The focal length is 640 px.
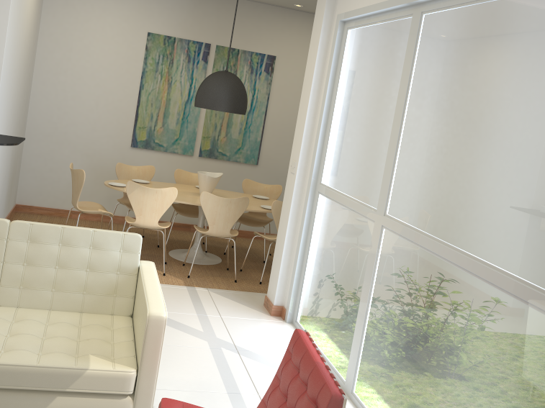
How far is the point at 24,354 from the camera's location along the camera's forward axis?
10.4 feet

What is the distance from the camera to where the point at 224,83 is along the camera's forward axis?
686cm

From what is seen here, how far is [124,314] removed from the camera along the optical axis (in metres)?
3.89

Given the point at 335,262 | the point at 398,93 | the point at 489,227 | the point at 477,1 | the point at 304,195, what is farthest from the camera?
the point at 304,195

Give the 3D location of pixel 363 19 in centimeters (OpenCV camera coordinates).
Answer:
(72, -144, 491)

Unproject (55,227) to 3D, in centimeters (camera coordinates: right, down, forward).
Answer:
(-131, 14, 382)

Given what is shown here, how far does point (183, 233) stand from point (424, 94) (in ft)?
17.0

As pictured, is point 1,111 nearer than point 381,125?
No

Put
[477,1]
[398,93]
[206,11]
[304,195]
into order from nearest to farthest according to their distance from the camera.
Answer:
[477,1] < [398,93] < [304,195] < [206,11]

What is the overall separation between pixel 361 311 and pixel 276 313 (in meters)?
1.55

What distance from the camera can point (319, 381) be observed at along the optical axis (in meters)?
2.62

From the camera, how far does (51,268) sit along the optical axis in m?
3.80

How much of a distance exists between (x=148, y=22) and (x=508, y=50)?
5.83 m

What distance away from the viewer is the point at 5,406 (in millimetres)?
3088

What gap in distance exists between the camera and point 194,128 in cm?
841

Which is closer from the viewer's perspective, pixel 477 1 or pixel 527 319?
pixel 527 319

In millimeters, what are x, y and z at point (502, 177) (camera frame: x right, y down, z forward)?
(1097, -129, 3076)

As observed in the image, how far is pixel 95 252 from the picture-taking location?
3.88 meters

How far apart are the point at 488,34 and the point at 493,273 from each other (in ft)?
4.06

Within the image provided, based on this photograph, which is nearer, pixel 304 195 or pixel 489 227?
pixel 489 227

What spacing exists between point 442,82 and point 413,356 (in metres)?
1.58

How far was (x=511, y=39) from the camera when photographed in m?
3.11

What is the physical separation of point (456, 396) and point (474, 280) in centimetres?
58
